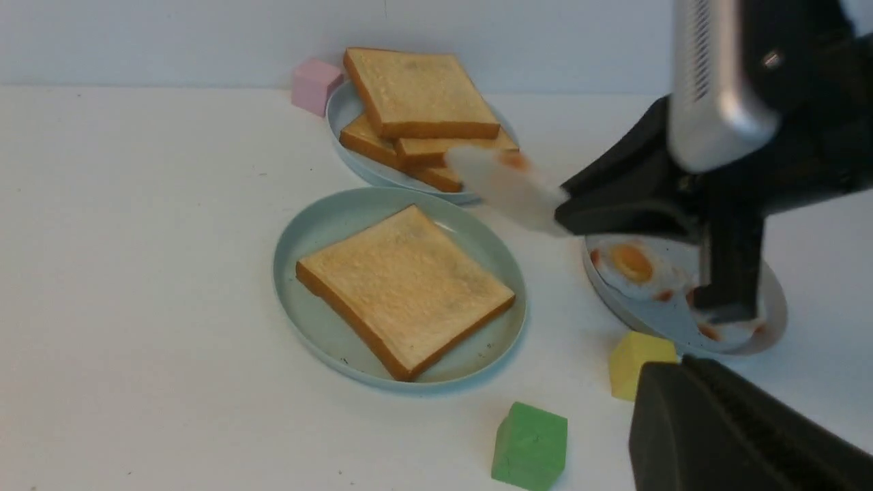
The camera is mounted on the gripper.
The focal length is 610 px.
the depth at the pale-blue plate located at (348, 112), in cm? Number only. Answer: 57.4
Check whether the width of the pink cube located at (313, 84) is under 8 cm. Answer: yes
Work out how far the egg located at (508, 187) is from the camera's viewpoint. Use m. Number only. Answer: 0.335
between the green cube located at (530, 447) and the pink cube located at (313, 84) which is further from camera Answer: pink cube
